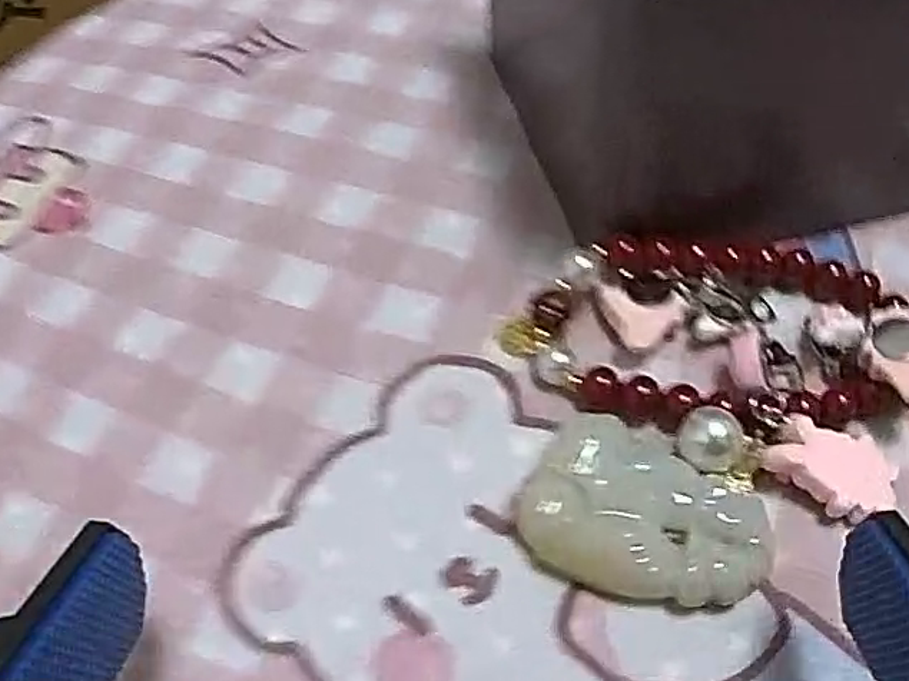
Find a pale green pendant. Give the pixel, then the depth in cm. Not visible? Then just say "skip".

(642, 528), 13.7 cm

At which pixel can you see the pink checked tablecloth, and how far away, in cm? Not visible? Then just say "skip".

(231, 314), 17.7 cm

